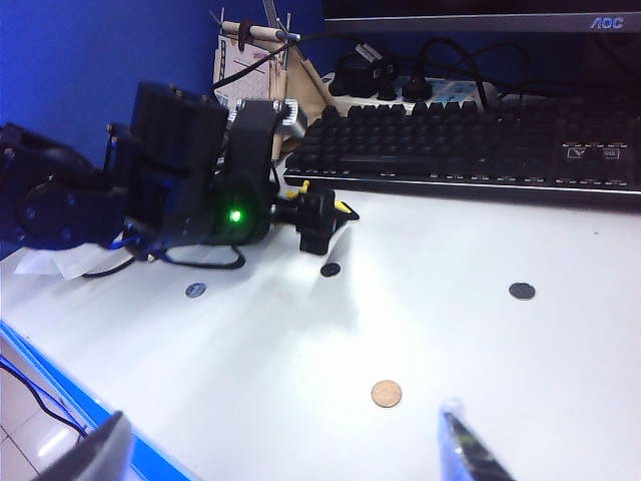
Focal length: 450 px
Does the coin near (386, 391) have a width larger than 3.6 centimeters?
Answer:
No.
